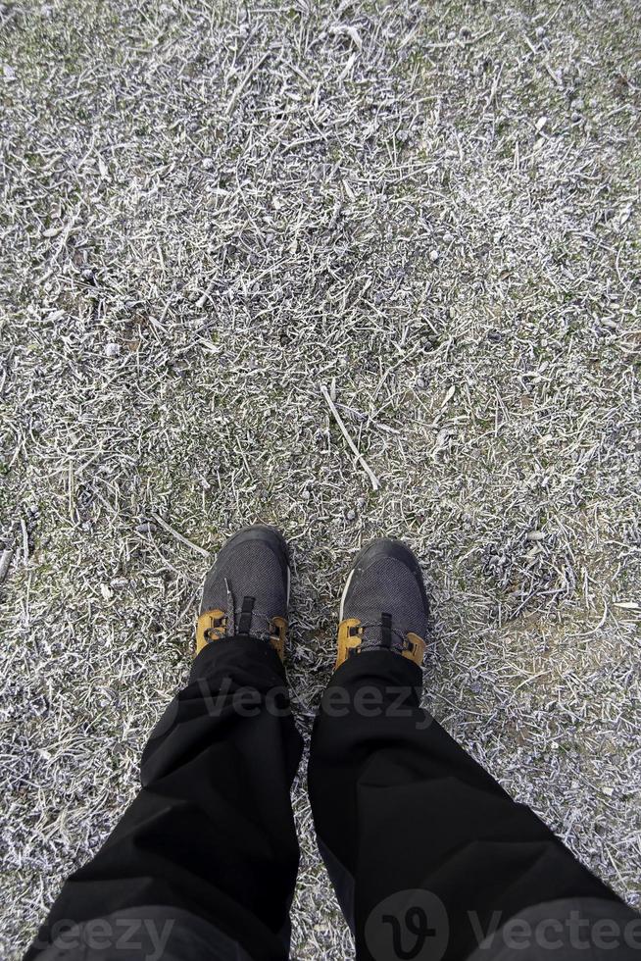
**Question:** Please work out how wide the black sneaker located at <247, 589> is.
**Answer:** 9.9 cm

**Question:** Give me the depth of the black sneaker located at <247, 589>.
**Answer:** 77.6 cm

**Question:** Say the depth of the small twig on ground located at <350, 441>.
**Answer:** 80.1 cm

**Question:** How long is the small twig on ground located at <350, 441>?
**Answer:** 14.3 cm

